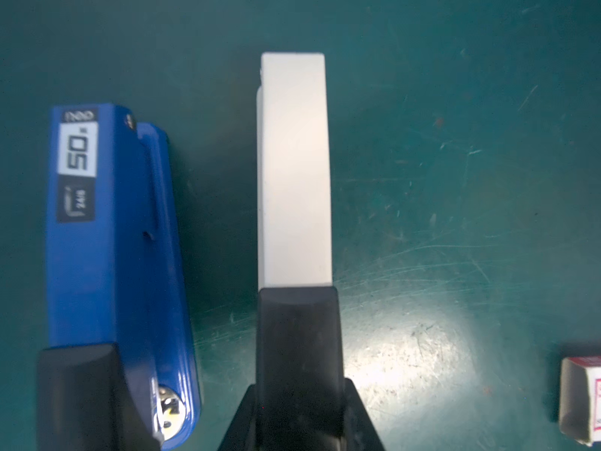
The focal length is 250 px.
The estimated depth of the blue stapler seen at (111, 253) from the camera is 9 centimeters.
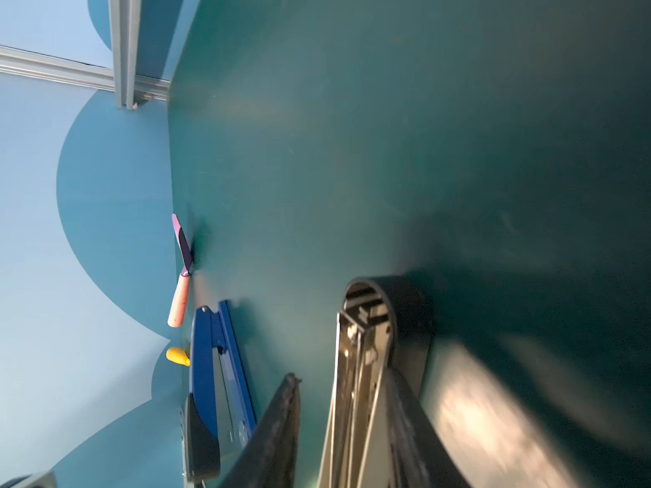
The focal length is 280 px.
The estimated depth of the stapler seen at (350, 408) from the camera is 11 centimeters.
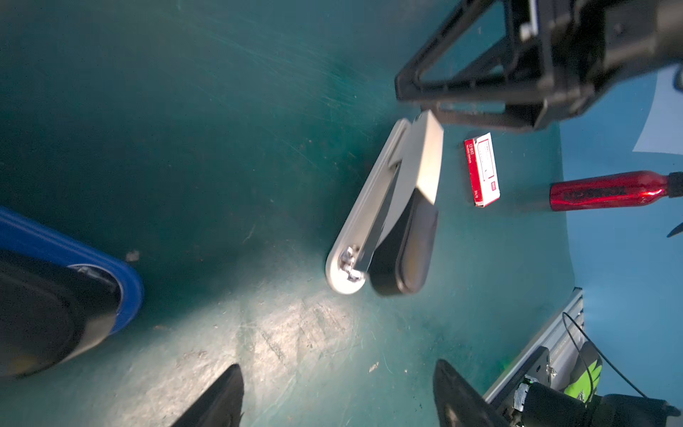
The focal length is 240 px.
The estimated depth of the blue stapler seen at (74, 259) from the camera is 11 centimeters.
